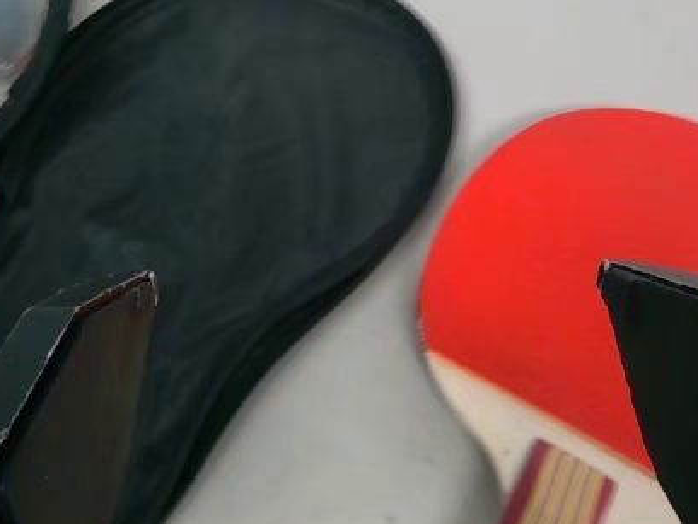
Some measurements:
depth check: pixel (280,296) beyond the paddle blade seen at (613,268)?
Answer:
Yes
Work out how far pixel (43,367) is from the camera's viewpoint. (in inches) Roughly is fine. Digits only.
Answer:
3
Which has the larger depth value, pixel (362,429) or pixel (504,103)?
Answer:
pixel (504,103)
